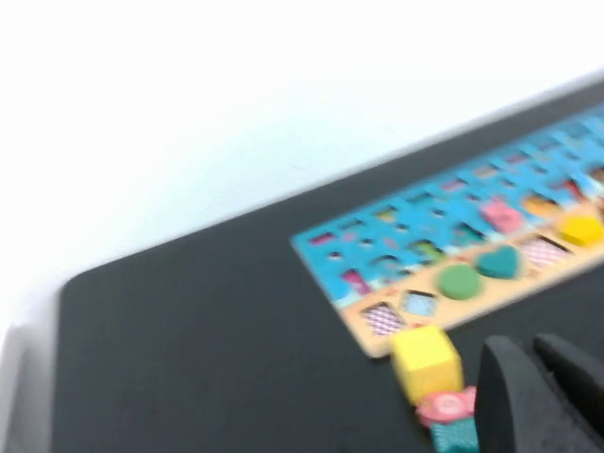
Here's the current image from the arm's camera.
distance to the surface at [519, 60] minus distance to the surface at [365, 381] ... 0.263m
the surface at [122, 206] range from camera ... 0.622m
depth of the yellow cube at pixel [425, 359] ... 0.388m
